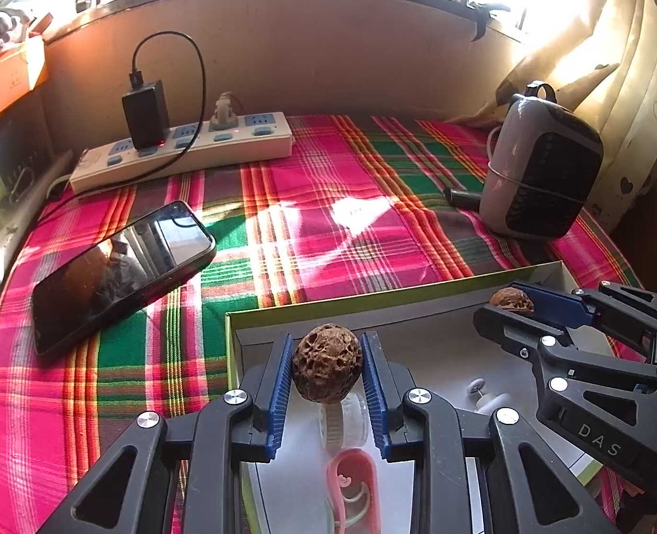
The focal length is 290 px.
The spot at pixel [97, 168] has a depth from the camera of 23 centimeters.
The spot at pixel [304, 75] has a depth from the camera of 36 centimeters.
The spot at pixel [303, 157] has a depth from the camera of 29 centimeters.
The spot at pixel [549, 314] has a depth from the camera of 13 centimeters.
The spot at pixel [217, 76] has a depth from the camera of 33 centimeters.
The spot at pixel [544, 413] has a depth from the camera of 7 centimeters.
